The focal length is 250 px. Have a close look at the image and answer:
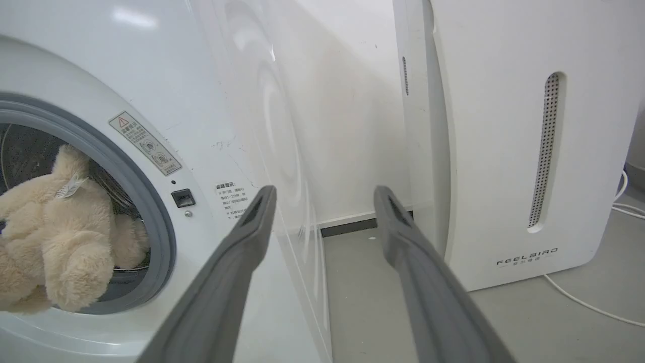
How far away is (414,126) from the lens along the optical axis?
542 mm

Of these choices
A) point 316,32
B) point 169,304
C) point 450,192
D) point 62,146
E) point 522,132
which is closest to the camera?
point 62,146

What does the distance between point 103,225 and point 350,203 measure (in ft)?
2.334

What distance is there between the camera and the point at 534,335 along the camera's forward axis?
496 millimetres

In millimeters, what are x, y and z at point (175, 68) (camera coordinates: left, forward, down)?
(136, 228, -103)

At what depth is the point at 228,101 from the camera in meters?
0.244

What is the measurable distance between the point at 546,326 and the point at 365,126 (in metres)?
0.658

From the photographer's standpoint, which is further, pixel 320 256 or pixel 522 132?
pixel 320 256

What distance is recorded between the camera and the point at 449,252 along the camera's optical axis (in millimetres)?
547

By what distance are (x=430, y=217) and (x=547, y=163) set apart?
9.58 inches

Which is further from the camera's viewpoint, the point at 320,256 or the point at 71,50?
the point at 320,256

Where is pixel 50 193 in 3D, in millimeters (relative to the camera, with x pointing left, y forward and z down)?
(310, 271, 15)

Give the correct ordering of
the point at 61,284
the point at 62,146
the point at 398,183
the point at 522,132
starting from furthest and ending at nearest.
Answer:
the point at 398,183 > the point at 522,132 > the point at 62,146 > the point at 61,284

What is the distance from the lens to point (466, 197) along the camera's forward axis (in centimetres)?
47.3

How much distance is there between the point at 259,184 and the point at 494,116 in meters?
0.397

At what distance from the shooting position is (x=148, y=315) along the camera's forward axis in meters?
0.392

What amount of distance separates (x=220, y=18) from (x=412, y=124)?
431 mm

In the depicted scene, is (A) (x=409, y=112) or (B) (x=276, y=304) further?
(A) (x=409, y=112)

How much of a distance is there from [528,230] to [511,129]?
0.255 meters

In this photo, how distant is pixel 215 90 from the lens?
0.776 ft

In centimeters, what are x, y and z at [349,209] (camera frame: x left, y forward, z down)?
(-10.7, 91.7, 11.1)

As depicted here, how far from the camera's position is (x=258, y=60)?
0.429 metres

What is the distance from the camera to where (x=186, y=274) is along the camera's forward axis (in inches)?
14.02
